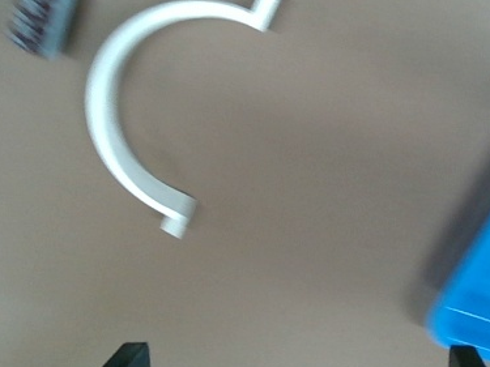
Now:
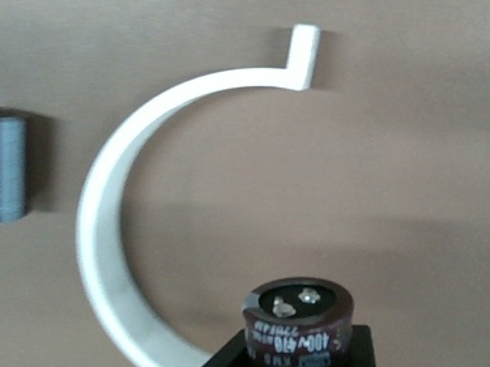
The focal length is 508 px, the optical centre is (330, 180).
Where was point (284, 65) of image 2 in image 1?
[251, 8]
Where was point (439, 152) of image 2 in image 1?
[332, 87]
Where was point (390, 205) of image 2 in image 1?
[294, 111]
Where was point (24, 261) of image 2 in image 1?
[41, 86]
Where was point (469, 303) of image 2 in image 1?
[327, 184]
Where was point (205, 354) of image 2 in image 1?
[154, 178]
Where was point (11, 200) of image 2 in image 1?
[53, 44]
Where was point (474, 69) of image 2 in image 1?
[364, 44]
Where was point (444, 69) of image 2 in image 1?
[347, 38]
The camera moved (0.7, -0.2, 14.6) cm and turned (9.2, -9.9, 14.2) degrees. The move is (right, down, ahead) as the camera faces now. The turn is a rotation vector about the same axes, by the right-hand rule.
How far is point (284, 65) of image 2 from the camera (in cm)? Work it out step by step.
In image 1: (251, 8)
Lens distortion: small
Without the rotation = (251, 8) rotated by (-9.2, 9.9, -14.2) degrees = (312, 109)
Shift in y = 109 - 65 = 44 px
Pixels from centre = 109 - 180 = -71 px
Depth = (focal length · move down - pixels from centre · move ahead) / shift = (508 · (-0.2) - (-71) · 14.6) / 44 = (-101.6 - (-1036.6)) / 44 = 935 / 44 = 21.2 cm
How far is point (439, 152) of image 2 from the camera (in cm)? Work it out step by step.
In image 1: (332, 87)
Lens distortion: small
Without the rotation = (332, 87) rotated by (-9.2, 9.9, -14.2) degrees = (406, 160)
Shift in x = 406 - 439 = -33 px
Pixels from centre = 406 - 330 = 76 px
Depth = (focal length · move right - pixels from centre · move ahead) / shift = (508 · 0.7 - 76 · 14.6) / (-33) = (355.6 - 1109.6) / (-33) = -754 / (-33) = 22.8 cm
